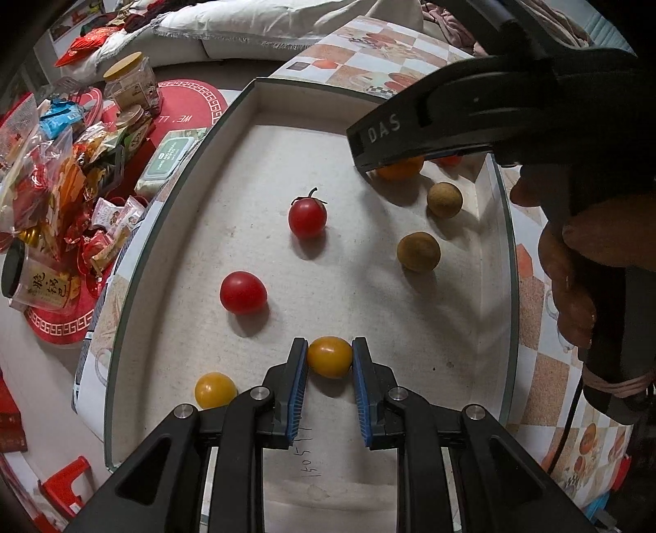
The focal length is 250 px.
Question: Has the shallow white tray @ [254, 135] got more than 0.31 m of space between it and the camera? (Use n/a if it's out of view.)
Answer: No.

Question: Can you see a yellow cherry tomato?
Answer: Yes.

